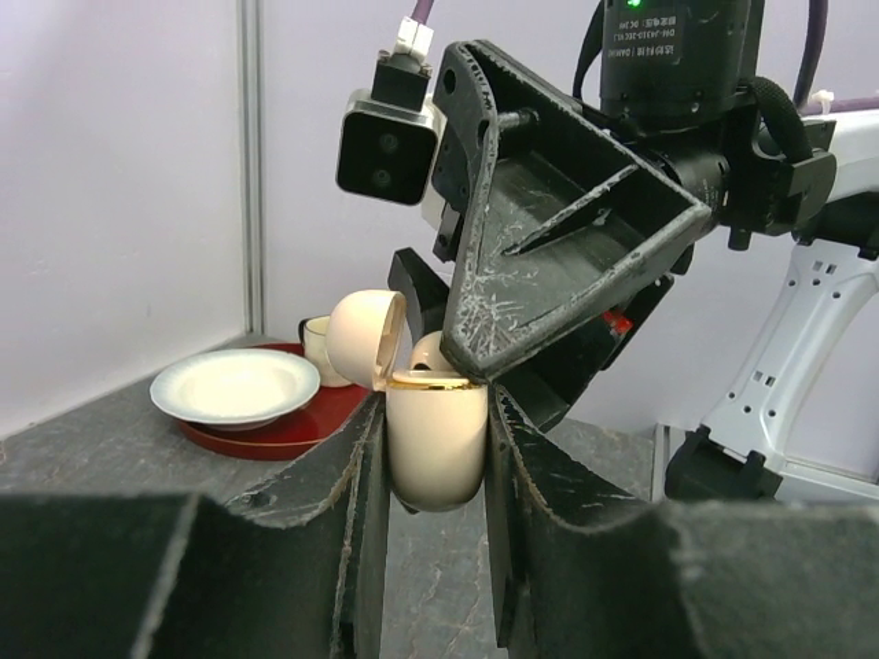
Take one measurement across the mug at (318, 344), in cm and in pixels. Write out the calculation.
Actual span ≈ 10.6 cm
Edge pixels: (310, 318), (333, 386)
Apparent span = √((333 − 310)² + (386 − 318)²) = 72 px
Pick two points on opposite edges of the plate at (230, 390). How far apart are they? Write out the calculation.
Actual span ≈ 20.4 cm
Edge pixels: (150, 389), (317, 389)
Apparent span = 317 − 150 = 167 px
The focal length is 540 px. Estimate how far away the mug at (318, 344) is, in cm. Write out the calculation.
Distance = focal length × actual span / apparent span = 540 × 10.6 / 72 = 79.5 cm
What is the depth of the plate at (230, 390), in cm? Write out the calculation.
Distance = focal length × actual span / apparent span = 540 × 20.4 / 167 = 66.0 cm
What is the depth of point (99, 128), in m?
0.673
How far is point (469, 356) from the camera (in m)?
0.112
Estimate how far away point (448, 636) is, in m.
0.433
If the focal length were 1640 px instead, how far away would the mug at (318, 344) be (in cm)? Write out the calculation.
Distance = focal length × actual span / apparent span = 1640 × 10.6 / 72 = 241.4 cm
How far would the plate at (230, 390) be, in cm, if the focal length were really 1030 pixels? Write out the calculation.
Distance = focal length × actual span / apparent span = 1030 × 20.4 / 167 = 125.8 cm
